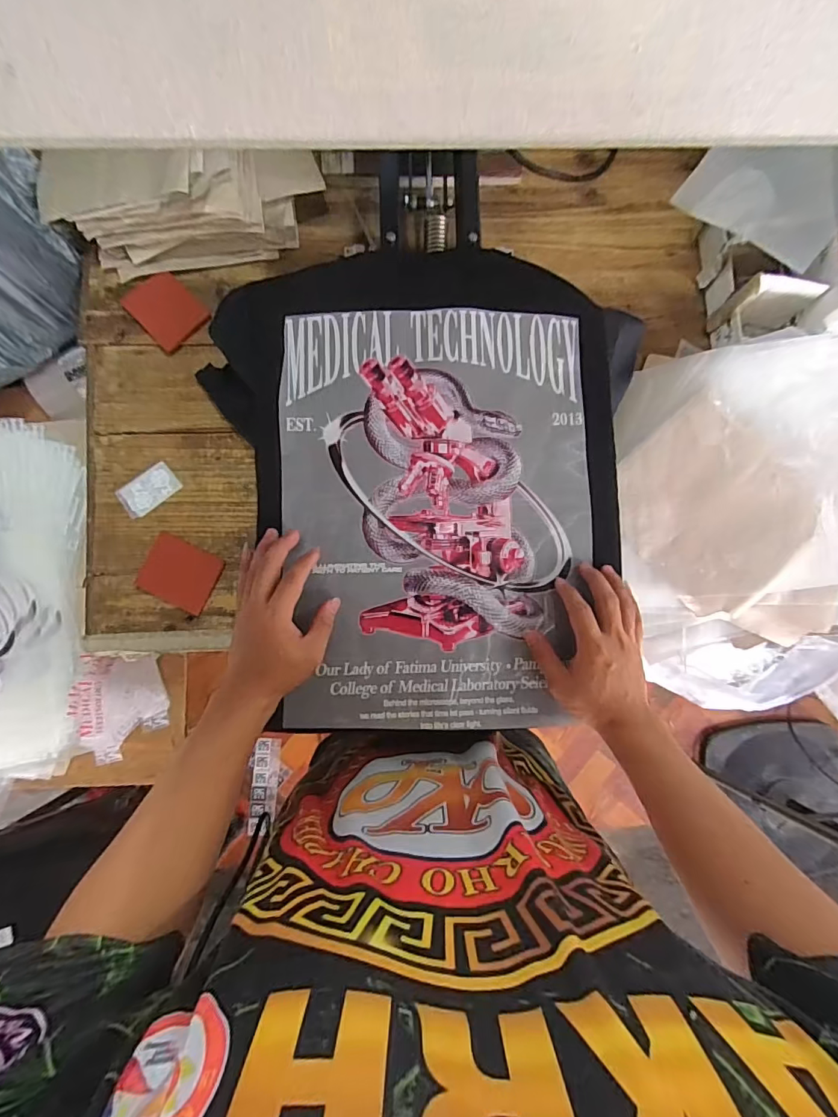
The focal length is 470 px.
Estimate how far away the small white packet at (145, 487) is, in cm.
61.8
